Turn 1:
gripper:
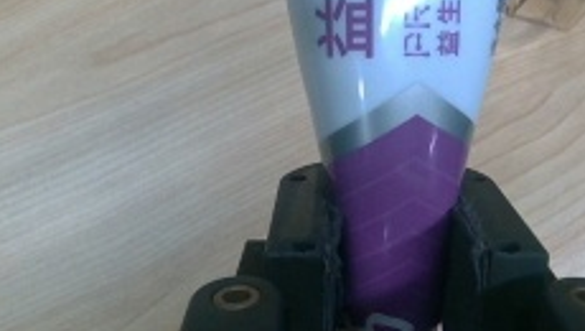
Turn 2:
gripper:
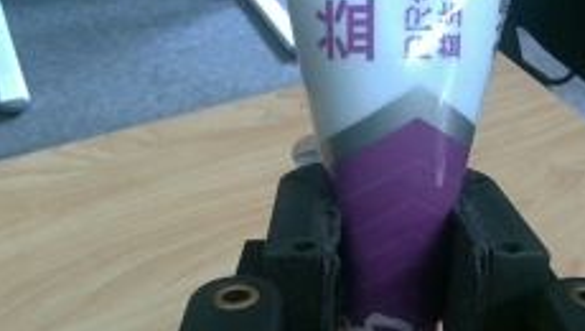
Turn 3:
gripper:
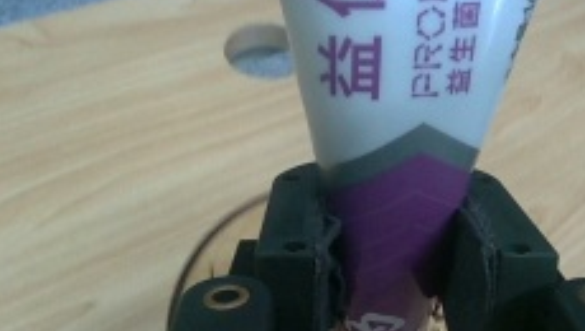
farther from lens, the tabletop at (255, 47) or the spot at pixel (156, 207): the tabletop at (255, 47)
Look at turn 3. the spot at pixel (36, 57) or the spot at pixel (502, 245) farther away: the spot at pixel (36, 57)
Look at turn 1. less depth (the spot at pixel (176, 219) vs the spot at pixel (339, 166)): the spot at pixel (339, 166)
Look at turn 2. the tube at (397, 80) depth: 8.0 centimetres
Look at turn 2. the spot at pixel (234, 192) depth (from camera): 39.0 centimetres
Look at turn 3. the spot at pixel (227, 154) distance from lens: 27.9 centimetres
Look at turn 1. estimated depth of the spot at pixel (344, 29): 7.8 centimetres
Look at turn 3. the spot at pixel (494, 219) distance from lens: 8.4 centimetres
